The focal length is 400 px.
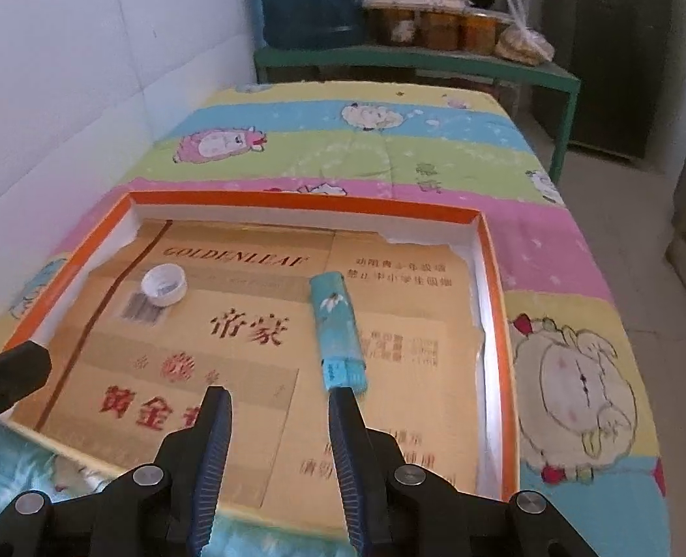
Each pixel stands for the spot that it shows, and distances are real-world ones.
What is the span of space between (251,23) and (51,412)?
938 millimetres

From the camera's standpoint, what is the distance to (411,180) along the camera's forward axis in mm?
385

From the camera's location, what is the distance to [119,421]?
192 mm

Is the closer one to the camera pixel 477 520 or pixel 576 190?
pixel 477 520

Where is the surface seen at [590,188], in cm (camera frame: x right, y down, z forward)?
(107.2, -38.5, 146.0)

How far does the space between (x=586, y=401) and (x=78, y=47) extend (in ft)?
1.805

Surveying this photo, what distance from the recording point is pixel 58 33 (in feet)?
0.908

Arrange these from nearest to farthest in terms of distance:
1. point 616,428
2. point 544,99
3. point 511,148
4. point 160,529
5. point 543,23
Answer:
point 160,529 < point 616,428 < point 511,148 < point 543,23 < point 544,99

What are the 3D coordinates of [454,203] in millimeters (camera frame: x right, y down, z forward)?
(103, -68, 357)

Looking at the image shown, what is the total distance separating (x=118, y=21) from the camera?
0.366 m

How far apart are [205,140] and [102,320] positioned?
0.316 m

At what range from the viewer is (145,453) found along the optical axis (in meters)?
0.180

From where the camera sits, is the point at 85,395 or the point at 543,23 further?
the point at 543,23

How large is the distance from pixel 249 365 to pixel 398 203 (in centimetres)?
15.9

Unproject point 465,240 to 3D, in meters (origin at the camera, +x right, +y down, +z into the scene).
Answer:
(0.093, -0.029, 0.296)

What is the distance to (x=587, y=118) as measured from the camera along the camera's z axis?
63.35 inches

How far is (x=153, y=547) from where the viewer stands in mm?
57

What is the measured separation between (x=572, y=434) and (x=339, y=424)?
0.169 m

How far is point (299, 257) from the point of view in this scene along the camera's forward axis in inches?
11.60

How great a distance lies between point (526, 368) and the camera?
22.7 centimetres

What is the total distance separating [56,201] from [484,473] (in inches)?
16.75

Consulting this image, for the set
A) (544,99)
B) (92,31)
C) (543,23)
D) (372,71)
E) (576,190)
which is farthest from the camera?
(544,99)

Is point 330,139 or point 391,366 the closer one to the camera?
point 391,366
